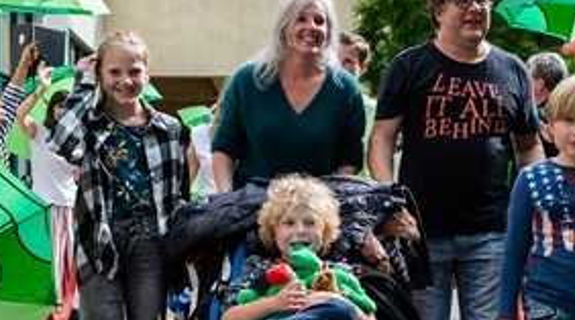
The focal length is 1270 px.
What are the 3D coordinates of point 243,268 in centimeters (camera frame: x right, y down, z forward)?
(-16, 40, 473)

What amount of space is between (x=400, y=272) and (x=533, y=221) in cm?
62

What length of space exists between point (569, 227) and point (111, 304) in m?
1.84

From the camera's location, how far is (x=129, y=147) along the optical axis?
5191 mm

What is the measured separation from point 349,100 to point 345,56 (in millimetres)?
2960

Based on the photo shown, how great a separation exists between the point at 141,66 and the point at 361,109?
0.95m

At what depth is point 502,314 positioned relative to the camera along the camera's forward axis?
457 centimetres

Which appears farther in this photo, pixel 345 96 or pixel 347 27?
pixel 347 27

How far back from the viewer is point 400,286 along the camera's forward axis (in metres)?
4.75

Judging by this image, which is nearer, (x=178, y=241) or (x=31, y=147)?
(x=178, y=241)

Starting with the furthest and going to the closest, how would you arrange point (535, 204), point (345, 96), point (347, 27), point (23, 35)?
point (347, 27)
point (23, 35)
point (345, 96)
point (535, 204)

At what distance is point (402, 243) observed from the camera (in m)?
5.01

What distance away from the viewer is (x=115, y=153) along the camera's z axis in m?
5.17

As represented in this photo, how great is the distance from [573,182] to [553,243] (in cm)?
23

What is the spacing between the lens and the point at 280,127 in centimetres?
527

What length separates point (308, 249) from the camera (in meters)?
4.58

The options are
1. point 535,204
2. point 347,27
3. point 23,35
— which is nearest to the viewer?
point 535,204

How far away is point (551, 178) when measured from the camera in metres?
4.53

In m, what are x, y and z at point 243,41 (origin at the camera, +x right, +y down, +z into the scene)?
(-0.87, -2.36, 25.31)

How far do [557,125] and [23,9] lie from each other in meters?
5.37

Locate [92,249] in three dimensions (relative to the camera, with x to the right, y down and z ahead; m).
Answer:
(-0.77, 0.35, 5.04)

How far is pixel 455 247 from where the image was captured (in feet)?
17.8
